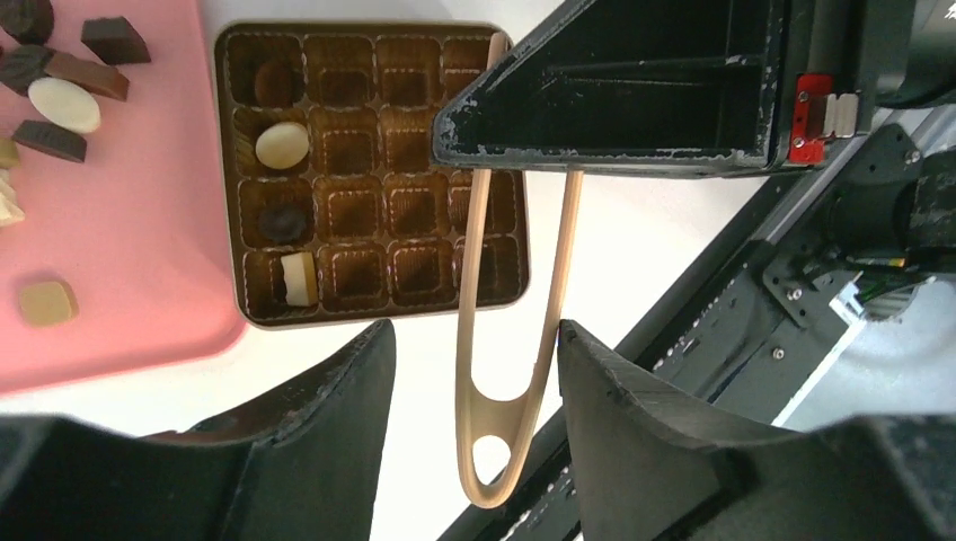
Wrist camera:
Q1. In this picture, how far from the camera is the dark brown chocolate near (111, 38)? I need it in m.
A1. Roughly 0.288 meters.

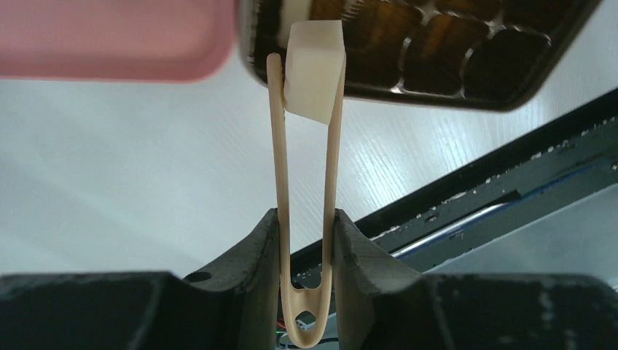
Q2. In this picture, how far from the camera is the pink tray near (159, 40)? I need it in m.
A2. Roughly 0.186 meters.

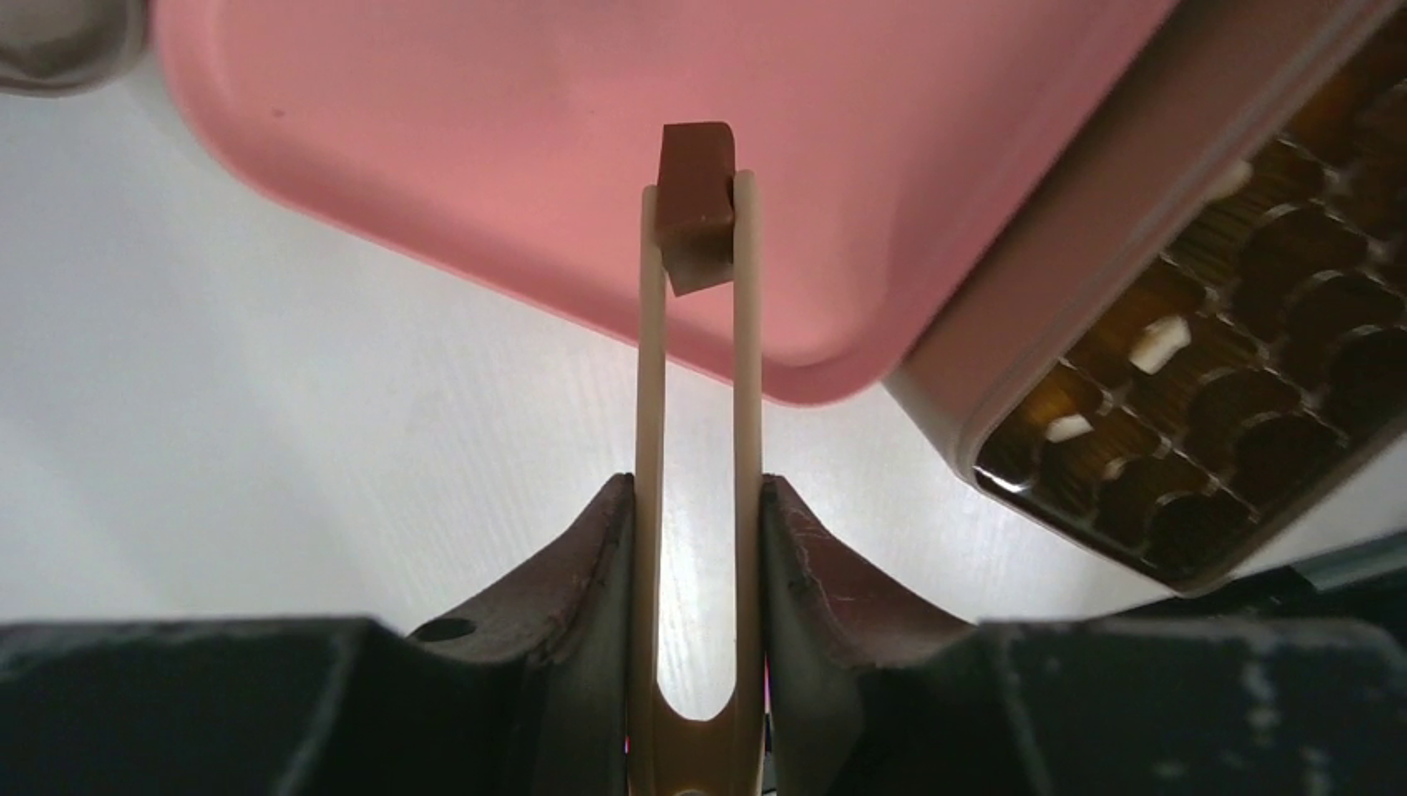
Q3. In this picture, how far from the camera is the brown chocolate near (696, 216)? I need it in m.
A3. Roughly 0.136 meters.

